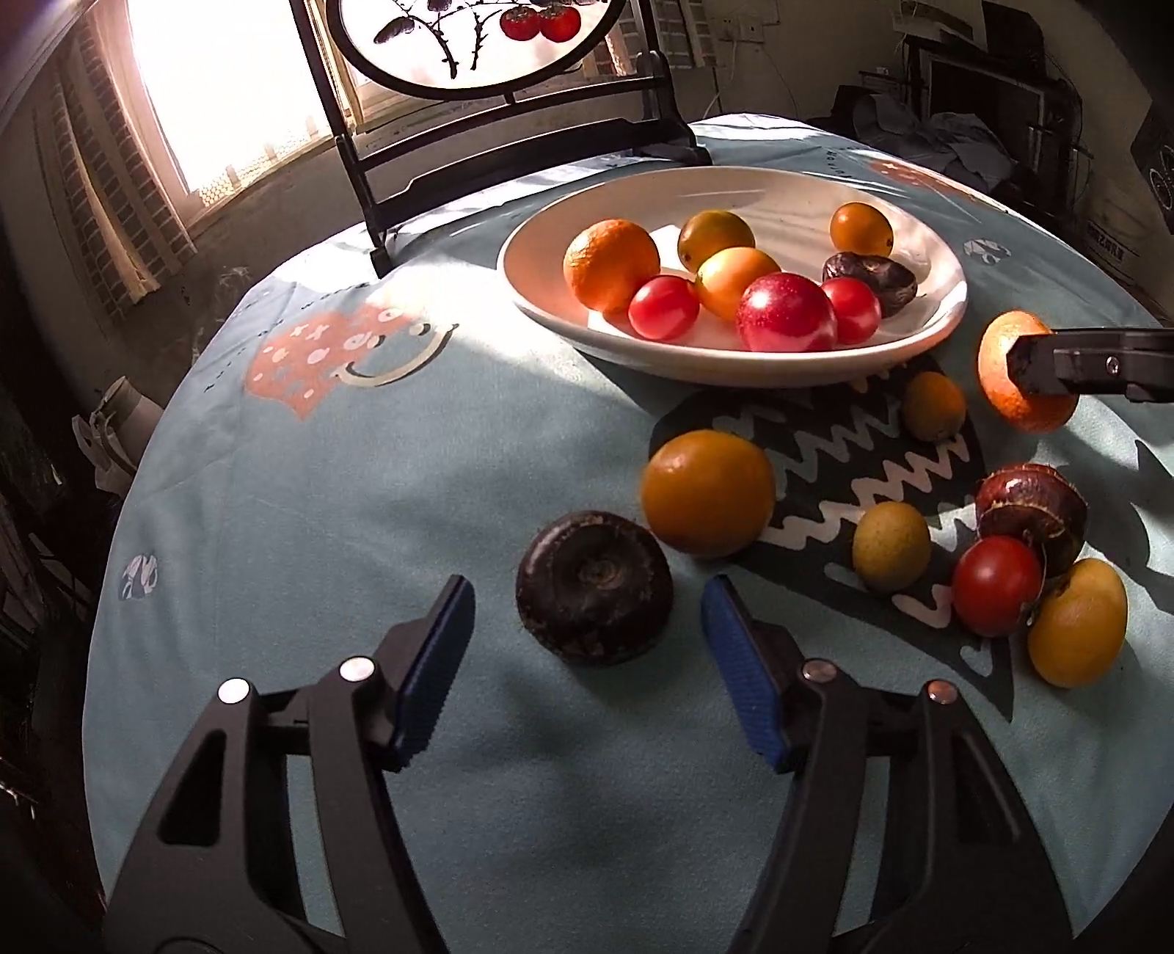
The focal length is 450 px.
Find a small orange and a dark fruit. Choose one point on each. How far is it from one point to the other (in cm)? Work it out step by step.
Small orange: pixel (706, 488), depth ≈ 11.4 cm
Dark fruit: pixel (593, 591), depth ≈ 11.4 cm
Offset in the image plane ≈ 4.0 cm
Depth offset = 11.4 − 11.4 = 0.0 cm
Distance = √(offset in the image plane² + depth offset²) = √(4.0² + 0.0²) = 4.0 cm
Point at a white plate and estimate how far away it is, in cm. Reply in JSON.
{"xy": [789, 210], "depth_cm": 26.9}
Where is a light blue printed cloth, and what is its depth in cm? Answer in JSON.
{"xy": [299, 511], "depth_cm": 17.3}
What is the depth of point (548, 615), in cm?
11.1
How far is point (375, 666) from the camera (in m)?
0.07
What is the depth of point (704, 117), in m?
0.86
